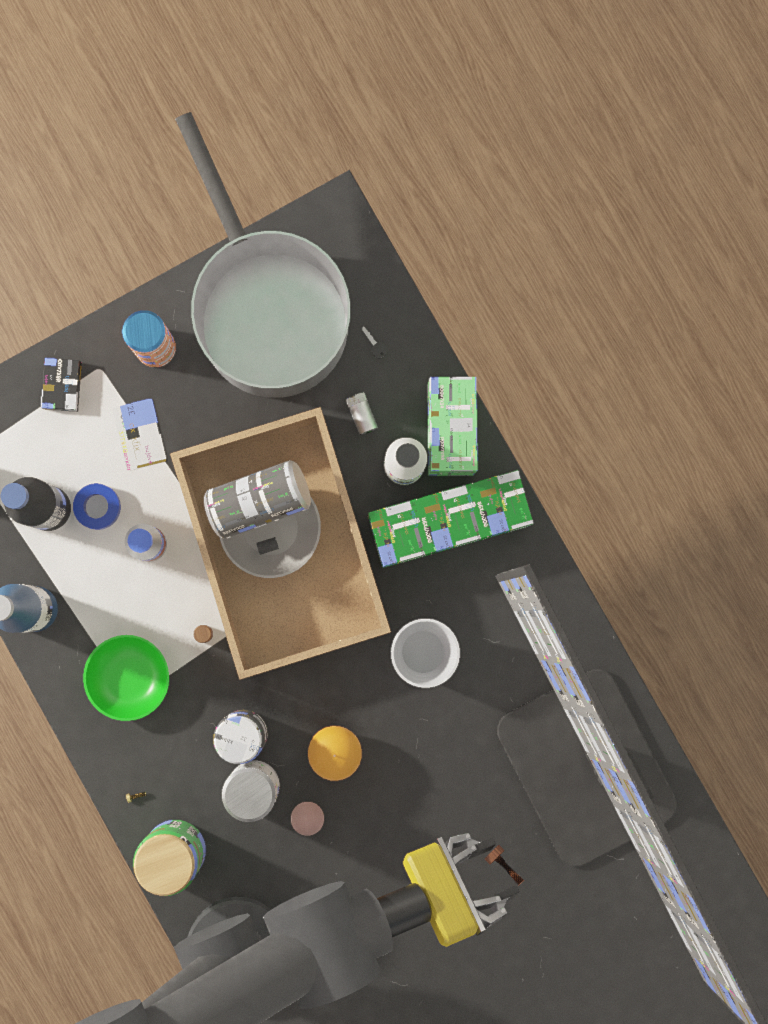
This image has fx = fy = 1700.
**What's the camera's distance to the box located at column 452, row 426, in cm? A rough figure will do. Don't use digits.**
Two hundred eighteen centimetres

**please estimate depth for the can located at column 149, row 338
Answer in cm. A rough figure will do. Don't use digits.**
Two hundred twelve centimetres

**What distance separates the bottle located at column 145, row 542 from the camera, in cm? A rough figure will do. Don't use digits.**
Two hundred thirteen centimetres

**Is point column 5, row 775 nearer to the camera than point column 332, row 618, or the other way round?**
Point column 332, row 618

**Camera distance of point column 128, row 795, in cm? A rough figure will do. Don't use digits.**
Two hundred twenty centimetres

